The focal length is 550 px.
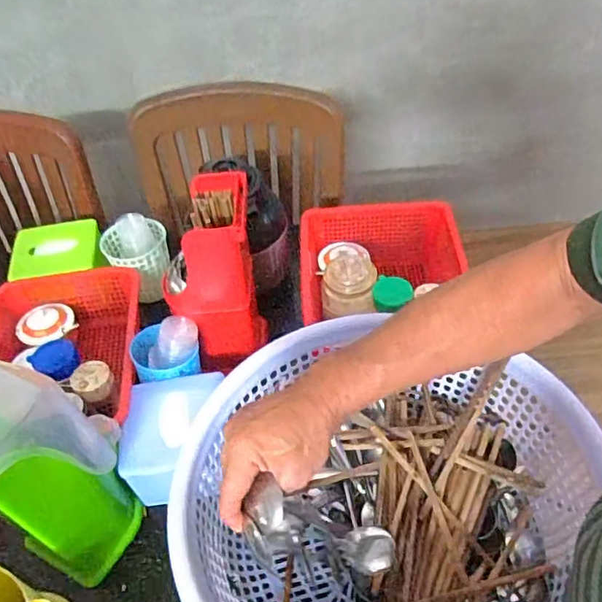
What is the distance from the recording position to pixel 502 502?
63.0cm

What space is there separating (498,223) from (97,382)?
154.3 centimetres

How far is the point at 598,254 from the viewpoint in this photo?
1.175ft

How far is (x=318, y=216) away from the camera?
892 mm

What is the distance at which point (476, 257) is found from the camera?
1857 mm

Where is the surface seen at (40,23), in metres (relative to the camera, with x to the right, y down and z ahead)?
(-0.675, -0.710, 1.520)

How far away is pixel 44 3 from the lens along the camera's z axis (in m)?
1.47

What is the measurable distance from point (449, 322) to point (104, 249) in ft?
2.00

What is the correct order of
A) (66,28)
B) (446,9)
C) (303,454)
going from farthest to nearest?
1. (66,28)
2. (446,9)
3. (303,454)

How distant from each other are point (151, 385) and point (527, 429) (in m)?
0.46

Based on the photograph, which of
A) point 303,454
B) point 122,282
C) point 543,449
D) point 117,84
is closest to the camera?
point 303,454

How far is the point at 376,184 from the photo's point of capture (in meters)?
1.75

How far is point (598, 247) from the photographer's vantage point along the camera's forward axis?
1.178ft

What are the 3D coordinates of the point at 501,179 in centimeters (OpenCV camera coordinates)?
(63.6, -37.2, 175.6)

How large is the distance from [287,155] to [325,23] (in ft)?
1.88

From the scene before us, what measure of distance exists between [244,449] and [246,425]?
0.061 ft

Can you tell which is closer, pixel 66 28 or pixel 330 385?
pixel 330 385

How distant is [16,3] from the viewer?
1.46 meters

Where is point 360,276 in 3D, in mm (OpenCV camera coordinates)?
(84, -29, 763)

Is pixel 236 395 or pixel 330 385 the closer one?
pixel 330 385

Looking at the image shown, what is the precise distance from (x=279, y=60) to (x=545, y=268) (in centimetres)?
132.4

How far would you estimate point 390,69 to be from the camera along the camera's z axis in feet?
4.88

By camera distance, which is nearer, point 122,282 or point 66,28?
point 122,282
